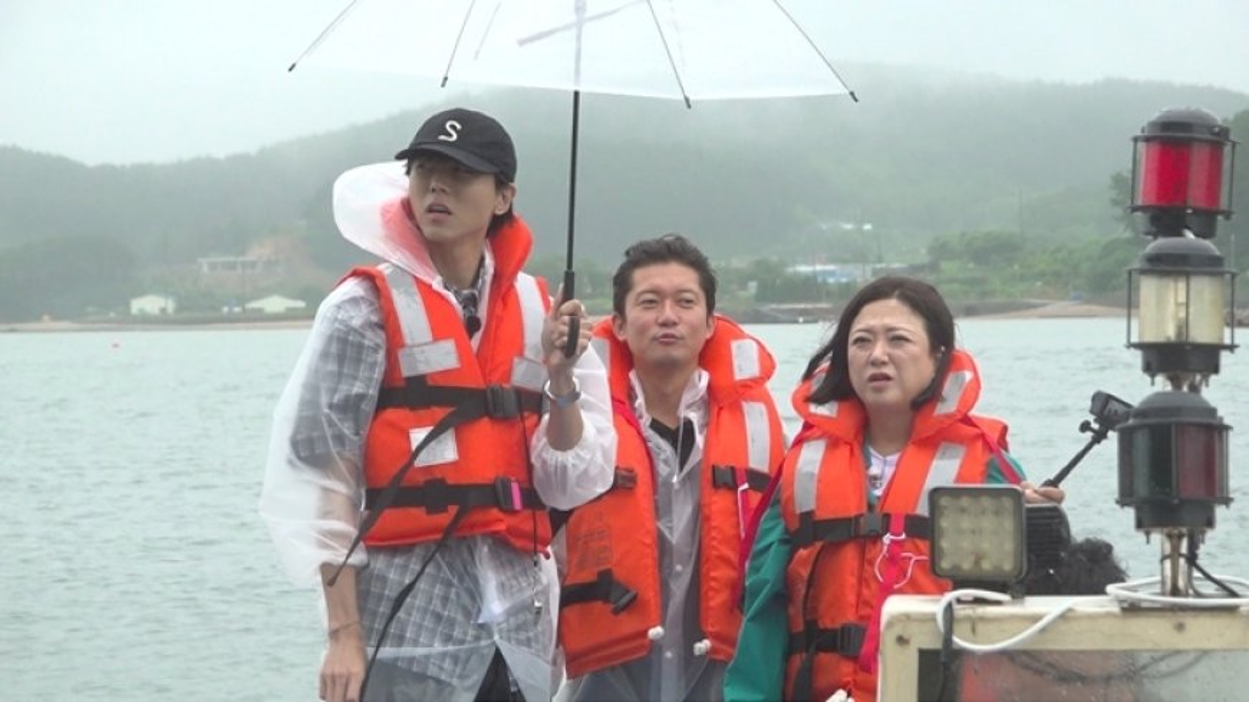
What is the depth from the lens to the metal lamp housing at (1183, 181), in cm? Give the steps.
Edges: (1179, 108), (1179, 234)
True size across the line of sight ≈ 19.4 cm
Size in the image = 234 − 108 = 126 px
Focal length ≈ 2200 px
Distance from the camera = focal length × true size / size in the image = 2200 × 19.4 / 126 = 338.7 cm
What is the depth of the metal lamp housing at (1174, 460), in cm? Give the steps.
Edges: (1174, 389), (1174, 528)
True size across the line of sight ≈ 20.5 cm
Size in the image = 528 − 389 = 139 px
Distance from the camera = focal length × true size / size in the image = 2200 × 20.5 / 139 = 324.5 cm
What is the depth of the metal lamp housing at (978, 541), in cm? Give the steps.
Edges: (979, 485), (979, 584)
True size across the line of sight ≈ 14.1 cm
Size in the image = 584 − 485 = 99 px
Distance from the camera = focal length × true size / size in the image = 2200 × 14.1 / 99 = 313.3 cm
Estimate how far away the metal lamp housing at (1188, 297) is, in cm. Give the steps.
Edges: (1183, 234), (1183, 376)
True size across the line of sight ≈ 21.3 cm
Size in the image = 376 − 234 = 142 px
Distance from the camera = focal length × true size / size in the image = 2200 × 21.3 / 142 = 330.0 cm
